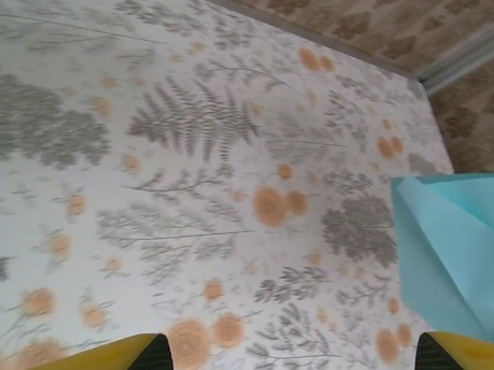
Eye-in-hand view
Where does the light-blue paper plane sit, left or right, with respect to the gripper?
right

